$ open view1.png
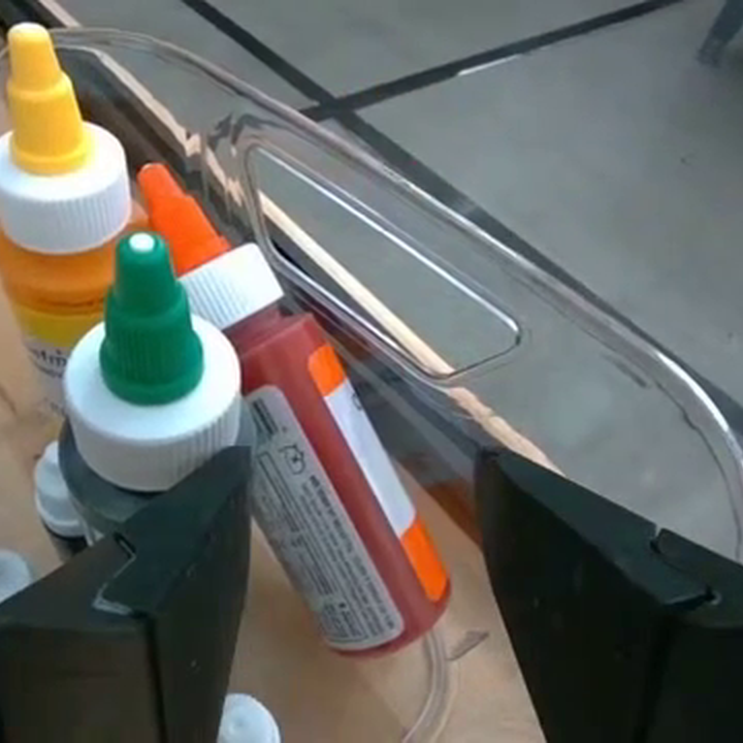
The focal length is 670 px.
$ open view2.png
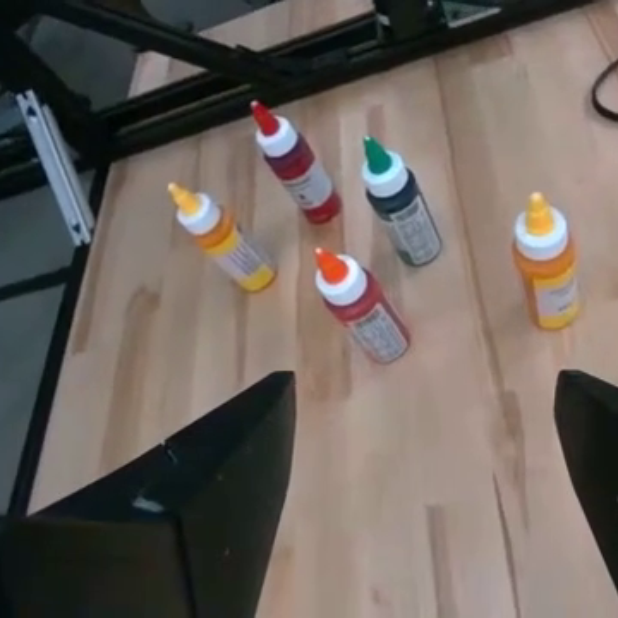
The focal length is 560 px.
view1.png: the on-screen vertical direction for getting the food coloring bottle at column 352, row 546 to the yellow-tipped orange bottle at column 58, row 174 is up
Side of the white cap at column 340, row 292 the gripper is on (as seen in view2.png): right
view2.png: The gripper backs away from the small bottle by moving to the right.
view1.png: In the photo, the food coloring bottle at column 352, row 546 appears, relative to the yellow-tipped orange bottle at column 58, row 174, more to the right.
